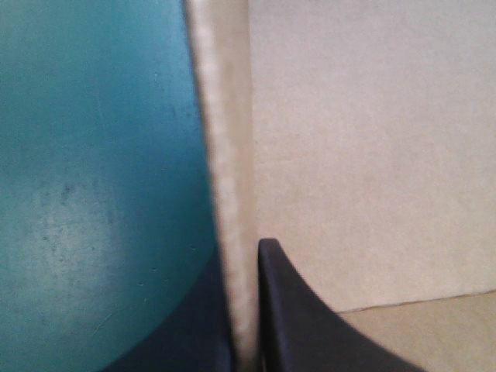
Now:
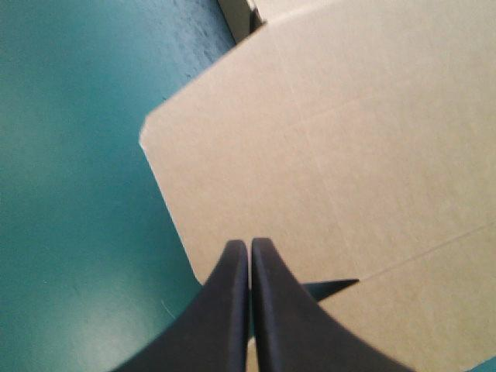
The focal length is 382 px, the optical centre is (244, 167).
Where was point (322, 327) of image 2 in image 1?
on the gripper
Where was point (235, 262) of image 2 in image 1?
on the gripper
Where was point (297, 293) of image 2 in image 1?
on the gripper
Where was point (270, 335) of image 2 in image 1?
on the gripper
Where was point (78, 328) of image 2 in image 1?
out of view
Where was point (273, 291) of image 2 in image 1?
on the gripper
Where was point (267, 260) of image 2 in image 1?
on the gripper
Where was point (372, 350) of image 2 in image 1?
on the gripper
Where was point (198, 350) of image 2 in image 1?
on the gripper
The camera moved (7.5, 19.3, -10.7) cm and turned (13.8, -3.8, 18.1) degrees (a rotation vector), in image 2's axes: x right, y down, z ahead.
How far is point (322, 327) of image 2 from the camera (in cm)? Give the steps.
Match in image 1: it moves with the camera, so can't triangulate
Depth ≈ 7.1 cm
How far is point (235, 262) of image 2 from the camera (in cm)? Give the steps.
Match in image 1: it moves with the camera, so can't triangulate
Depth ≈ 9.9 cm
